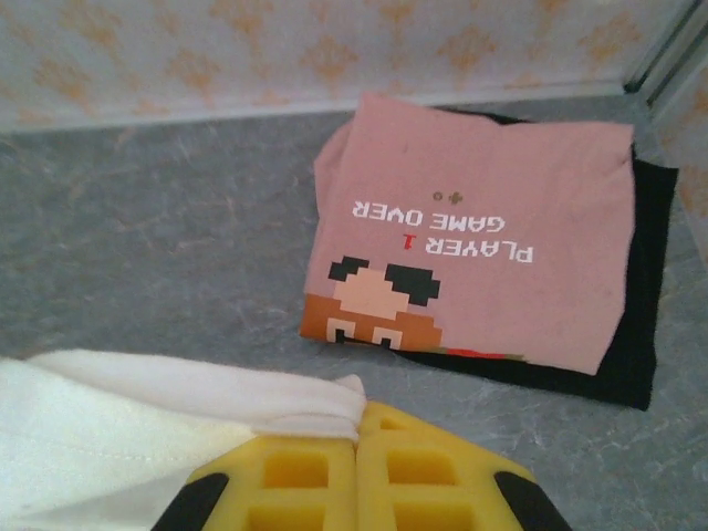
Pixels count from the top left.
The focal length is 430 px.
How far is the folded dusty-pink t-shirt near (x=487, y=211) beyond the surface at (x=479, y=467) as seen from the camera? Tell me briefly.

Roughly 0.262 m farther from the camera.

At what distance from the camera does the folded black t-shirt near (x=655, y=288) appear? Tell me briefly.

Maybe 0.352 m.

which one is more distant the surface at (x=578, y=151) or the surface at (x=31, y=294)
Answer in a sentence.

The surface at (x=31, y=294) sits farther back.

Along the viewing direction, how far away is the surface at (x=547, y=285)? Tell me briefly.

Approximately 0.303 m.

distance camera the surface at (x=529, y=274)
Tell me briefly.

0.307 m.

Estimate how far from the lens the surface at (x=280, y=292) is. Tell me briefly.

0.386 m from the camera.

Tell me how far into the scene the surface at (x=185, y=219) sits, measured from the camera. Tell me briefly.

Depth: 0.421 m.

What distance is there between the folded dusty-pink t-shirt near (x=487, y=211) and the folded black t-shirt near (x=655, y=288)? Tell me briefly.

approx 0.160 m

